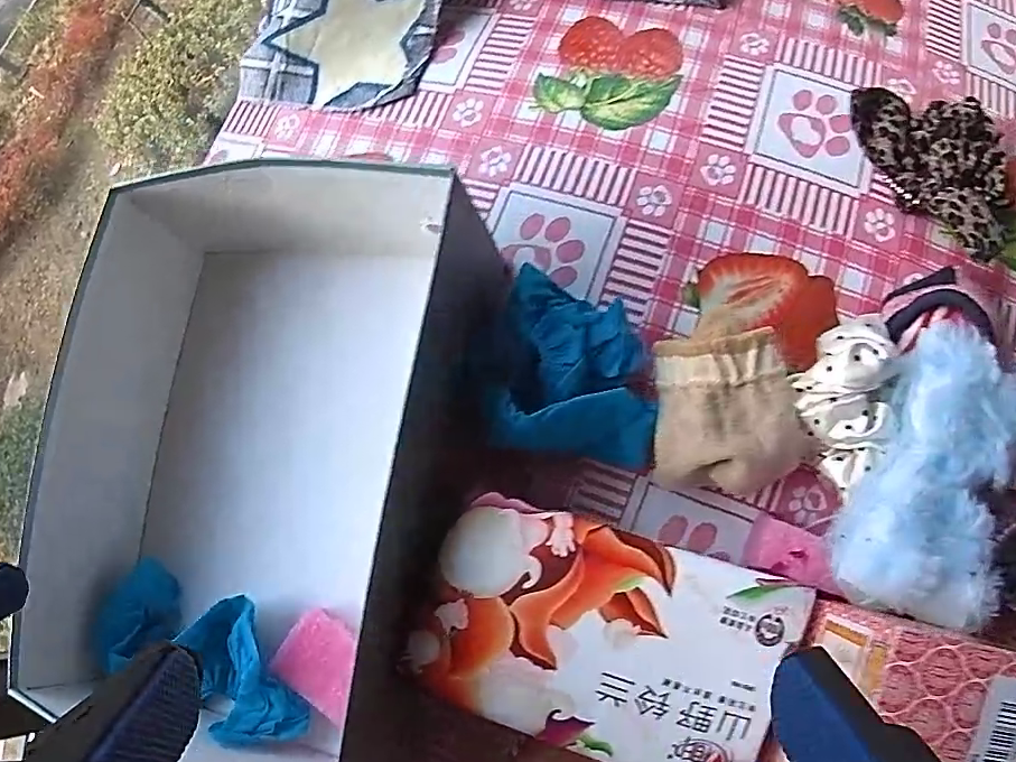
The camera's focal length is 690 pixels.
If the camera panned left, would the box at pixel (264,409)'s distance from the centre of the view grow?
no
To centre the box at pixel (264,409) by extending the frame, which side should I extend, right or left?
left
